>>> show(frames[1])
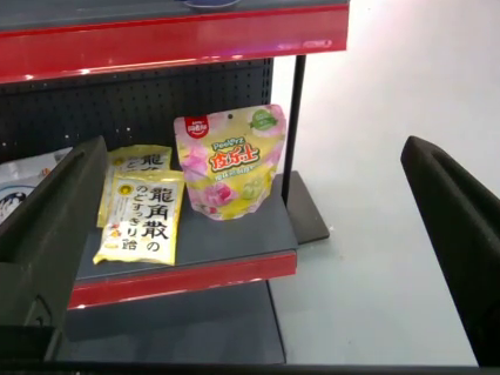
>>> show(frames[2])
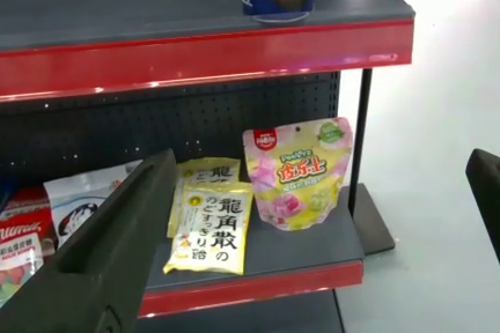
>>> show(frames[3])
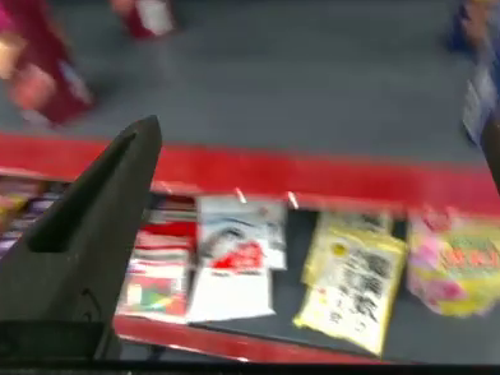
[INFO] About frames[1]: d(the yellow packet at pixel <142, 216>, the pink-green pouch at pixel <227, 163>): 7.1 in
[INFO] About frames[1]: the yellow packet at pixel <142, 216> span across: 4.7 in
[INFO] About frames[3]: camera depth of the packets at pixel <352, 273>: 27.2 in
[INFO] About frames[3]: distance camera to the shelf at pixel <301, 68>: 17.0 in
